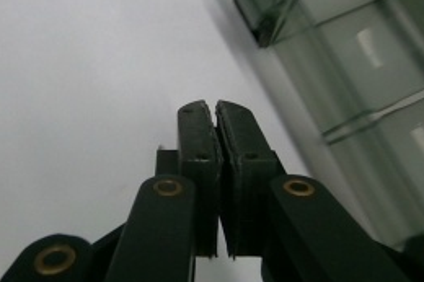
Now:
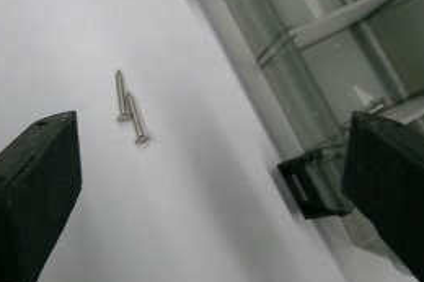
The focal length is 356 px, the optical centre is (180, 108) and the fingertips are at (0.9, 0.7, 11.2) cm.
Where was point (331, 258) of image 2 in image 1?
out of view
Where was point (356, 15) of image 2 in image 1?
out of view
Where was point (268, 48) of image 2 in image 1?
[339, 126]
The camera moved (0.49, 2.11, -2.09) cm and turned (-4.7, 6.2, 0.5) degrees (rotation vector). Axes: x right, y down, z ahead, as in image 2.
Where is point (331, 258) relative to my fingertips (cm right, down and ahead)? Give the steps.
In image 1: out of view, so can't triangulate
Depth ≈ 15.8 cm
Right of the camera = (x - centre x) · depth / focal length = (331 - 180) · 15.8 / 356 = 6.7 cm
Down from the camera = (y - centre y) · depth / focal length = (258 - 108) · 15.8 / 356 = 6.7 cm
Offset = (right, down, depth) - fingertips = (6.7, 6.7, 15.8) - (0.9, 0.7, 11.2) = (5.8, 6.0, 4.6) cm
If I closed now, would that point be between the fingertips? no
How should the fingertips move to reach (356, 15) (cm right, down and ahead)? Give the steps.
In image 1: out of view, so can't triangulate
Depth ≈ 15.8 cm
Right of the camera = (x - centre x) · depth / focal length = (356 - 180) · 15.8 / 356 = 7.8 cm
Down from the camera = (y - centre y) · depth / focal length = (15 - 108) · 15.8 / 356 = -4.1 cm
Offset = (right, down, depth) - fingertips = (7.8, -4.1, 15.8) - (0.9, 0.7, 11.2) = (6.9, -4.8, 4.6) cm
If I closed now, would that point be between the fingertips? no
